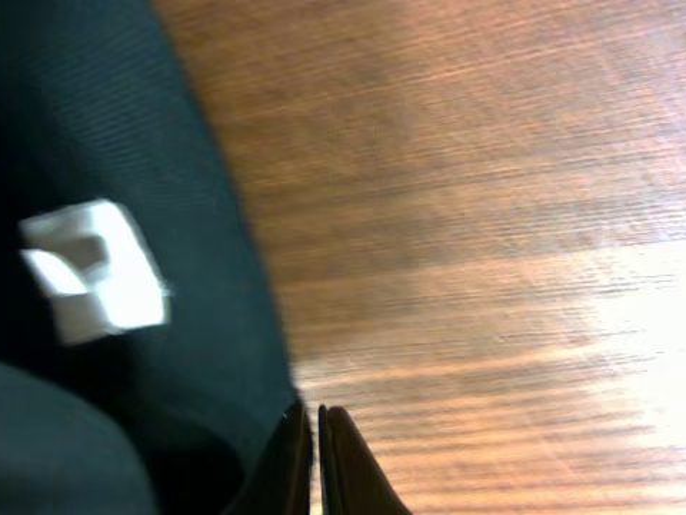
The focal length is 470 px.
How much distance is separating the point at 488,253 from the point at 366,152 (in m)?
0.041

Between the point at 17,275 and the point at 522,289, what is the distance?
0.456ft

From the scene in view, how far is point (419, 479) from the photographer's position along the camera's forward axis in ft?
0.480

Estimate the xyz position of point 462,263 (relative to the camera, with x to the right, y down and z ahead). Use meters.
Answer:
(0.031, 0.002, 0.123)

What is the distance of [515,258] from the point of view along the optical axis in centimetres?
12.1

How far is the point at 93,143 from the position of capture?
0.382 feet

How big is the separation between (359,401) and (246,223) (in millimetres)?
62

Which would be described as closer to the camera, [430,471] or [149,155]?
[149,155]

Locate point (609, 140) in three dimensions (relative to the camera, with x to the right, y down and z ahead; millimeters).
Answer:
(62, -27, 111)

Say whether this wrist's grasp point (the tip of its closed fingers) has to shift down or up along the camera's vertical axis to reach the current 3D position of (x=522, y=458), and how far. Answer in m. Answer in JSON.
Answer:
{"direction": "down", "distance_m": 0.026}

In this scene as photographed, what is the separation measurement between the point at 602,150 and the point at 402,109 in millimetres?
48

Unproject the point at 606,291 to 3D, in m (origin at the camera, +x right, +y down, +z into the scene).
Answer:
(0.068, 0.009, 0.122)

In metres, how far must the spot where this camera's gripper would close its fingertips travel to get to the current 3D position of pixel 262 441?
0.056

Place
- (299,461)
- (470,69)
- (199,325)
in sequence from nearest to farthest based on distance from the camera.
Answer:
(299,461), (470,69), (199,325)

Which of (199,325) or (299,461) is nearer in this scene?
(299,461)

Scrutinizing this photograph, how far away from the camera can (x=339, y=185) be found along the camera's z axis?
4.69 inches

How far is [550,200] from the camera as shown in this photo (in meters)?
0.116

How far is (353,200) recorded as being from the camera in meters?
0.120

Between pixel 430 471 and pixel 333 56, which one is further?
pixel 430 471

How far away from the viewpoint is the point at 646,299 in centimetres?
12.2

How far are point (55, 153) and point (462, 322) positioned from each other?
4.62 inches

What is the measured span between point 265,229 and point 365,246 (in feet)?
0.089

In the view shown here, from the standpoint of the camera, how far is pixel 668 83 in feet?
0.348

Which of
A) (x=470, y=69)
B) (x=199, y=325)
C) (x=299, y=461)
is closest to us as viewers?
(x=299, y=461)

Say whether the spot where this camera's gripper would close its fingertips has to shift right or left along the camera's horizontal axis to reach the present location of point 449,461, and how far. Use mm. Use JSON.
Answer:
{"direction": "right", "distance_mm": 37}

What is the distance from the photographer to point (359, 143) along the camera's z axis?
115 millimetres

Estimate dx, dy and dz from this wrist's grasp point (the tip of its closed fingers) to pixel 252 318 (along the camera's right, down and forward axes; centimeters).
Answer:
(-2.1, -1.7, 3.6)
